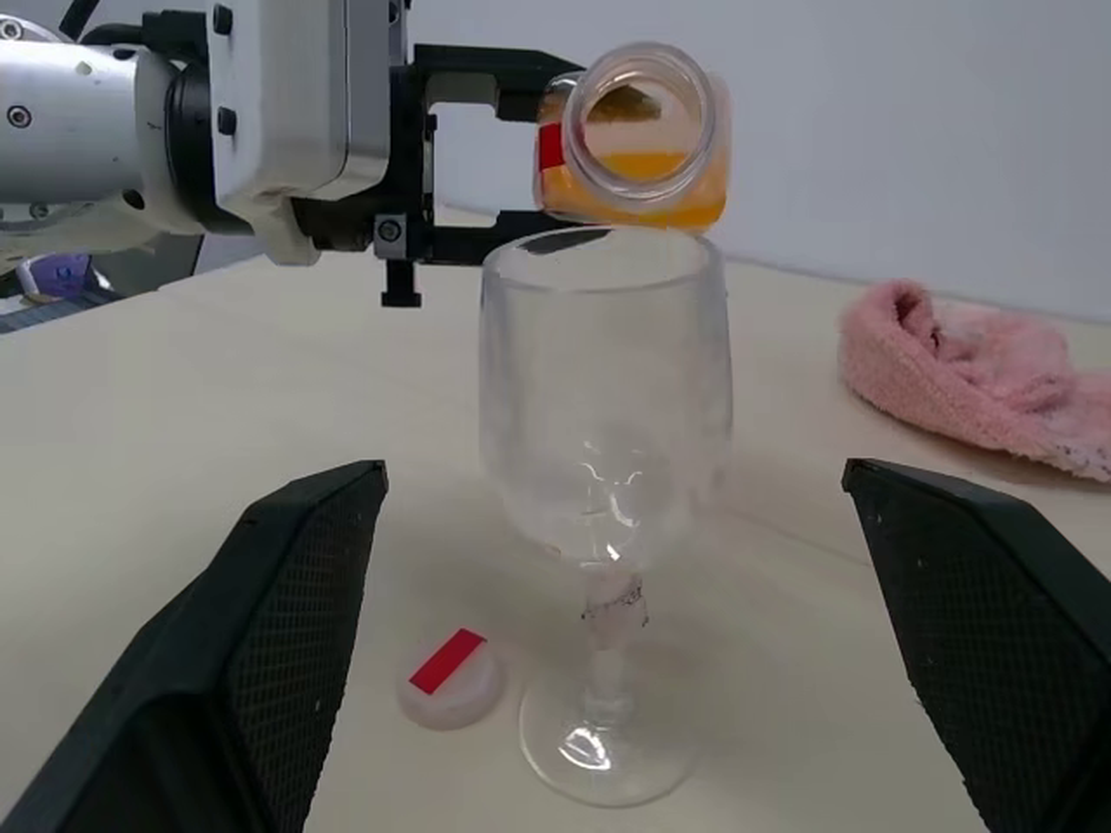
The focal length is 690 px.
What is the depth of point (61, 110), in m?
0.175
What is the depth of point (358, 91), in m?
0.133
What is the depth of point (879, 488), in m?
0.094
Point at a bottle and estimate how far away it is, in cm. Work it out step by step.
Position in the image: (634, 131)
Edge pixels: (539, 124), (729, 142)
Apparent size = sqrt((729 - 539)**2 + (142 - 124)**2) = 191 px
Real size ~ 4.9 cm
Distance from the camera = focal length * real size / apparent size = 690 * 4.9 / 191 = 17.7 cm
